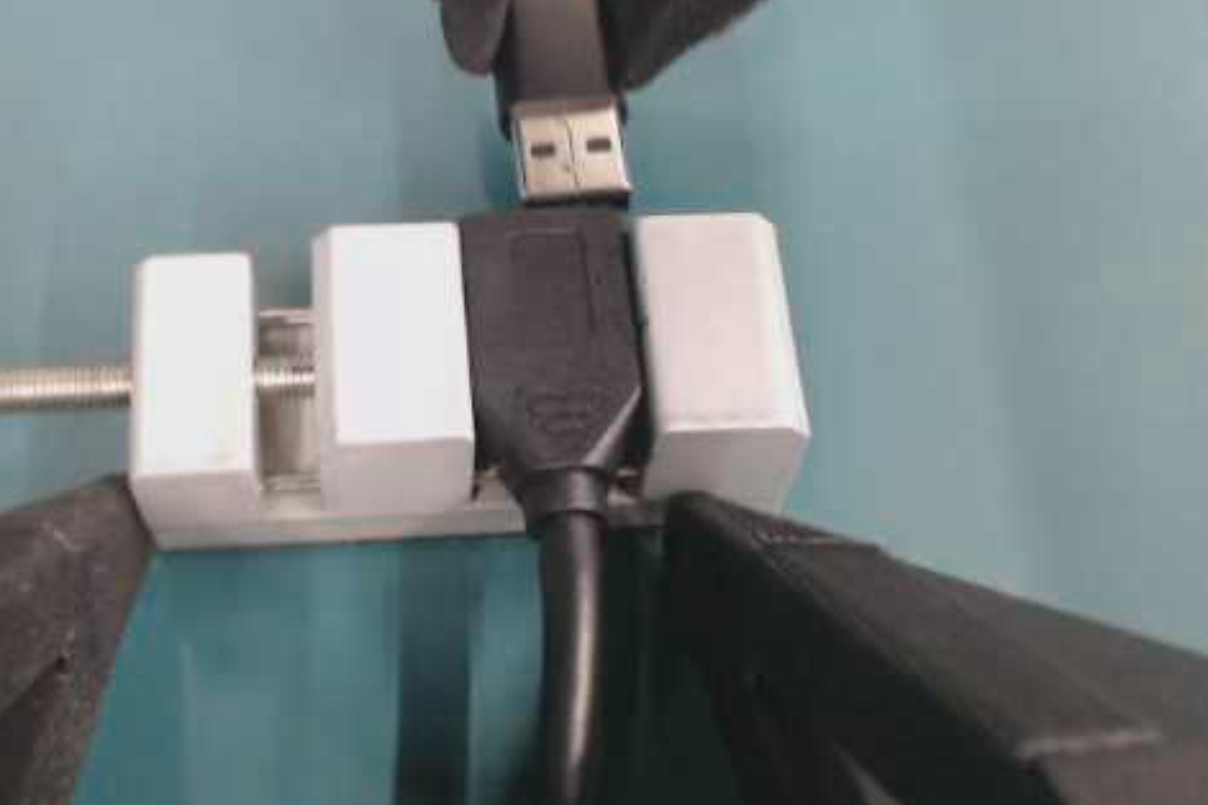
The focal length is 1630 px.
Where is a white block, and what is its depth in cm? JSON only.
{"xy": [719, 349], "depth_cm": 16.0}
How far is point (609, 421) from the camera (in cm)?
15.7
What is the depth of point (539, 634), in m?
0.17
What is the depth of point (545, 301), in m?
0.16
